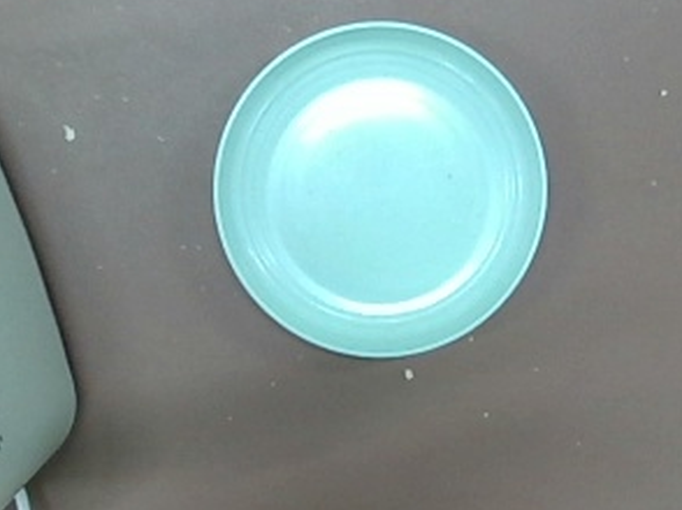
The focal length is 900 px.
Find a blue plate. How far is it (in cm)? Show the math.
Position in the image: (381, 181)
Edge pixels: (214, 190), (546, 190)
Size in the image = 546 - 214 = 332 px
True size: about 19.8 cm
Distance from the camera = focal length * true size / size in the image = 900 * 19.8 / 332 = 53.7 cm
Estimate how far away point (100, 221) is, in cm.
54.4
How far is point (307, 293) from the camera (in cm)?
55.2
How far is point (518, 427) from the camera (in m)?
0.590
